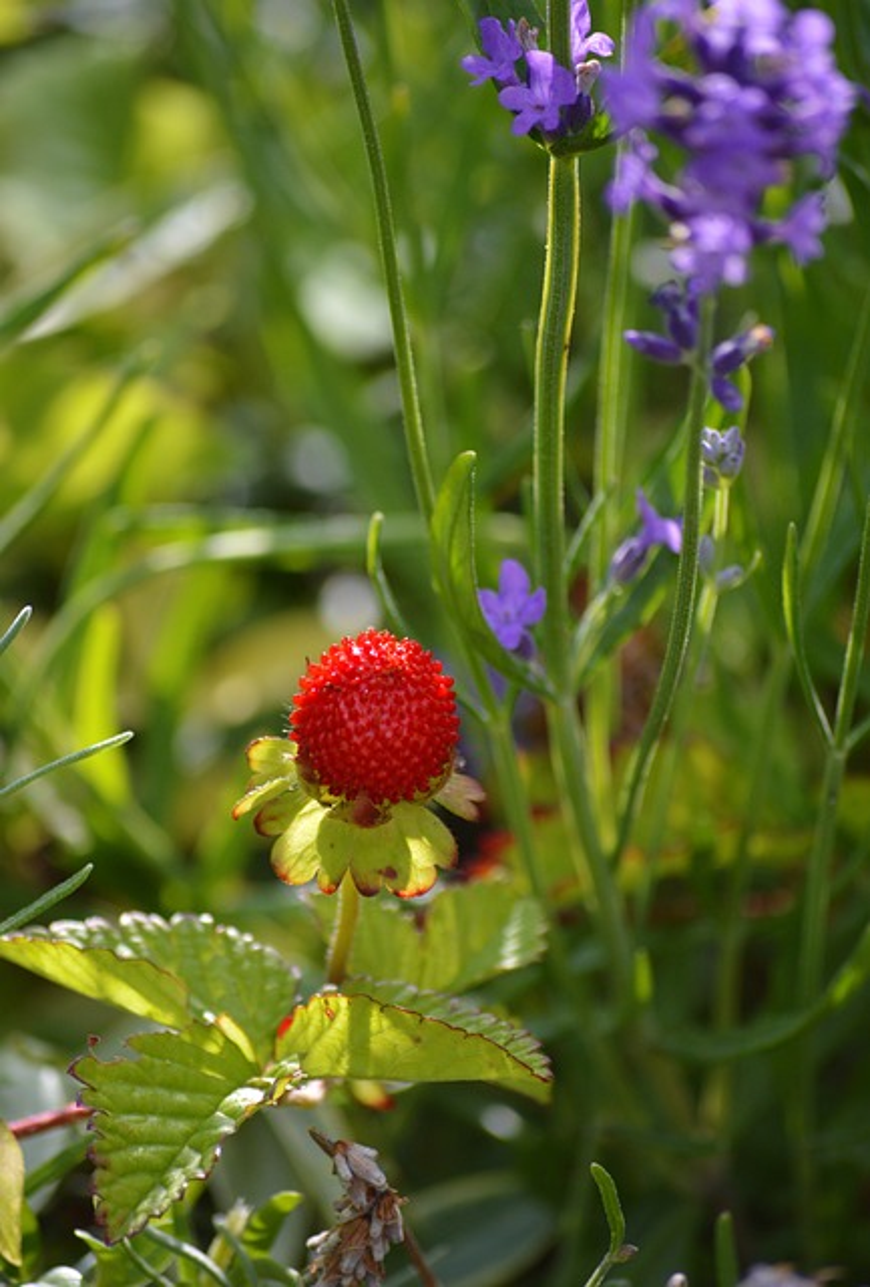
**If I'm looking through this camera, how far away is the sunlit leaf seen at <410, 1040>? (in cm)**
17.0 cm

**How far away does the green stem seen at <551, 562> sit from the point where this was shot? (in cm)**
18.6 cm

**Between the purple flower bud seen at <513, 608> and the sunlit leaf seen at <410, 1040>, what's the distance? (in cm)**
3.6 cm

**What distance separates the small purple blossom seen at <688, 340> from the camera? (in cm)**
17.4 cm

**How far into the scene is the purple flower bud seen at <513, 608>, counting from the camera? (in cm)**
18.8 cm

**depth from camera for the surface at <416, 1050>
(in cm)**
17.0 cm

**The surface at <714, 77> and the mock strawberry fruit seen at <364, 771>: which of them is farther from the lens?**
The mock strawberry fruit seen at <364, 771>

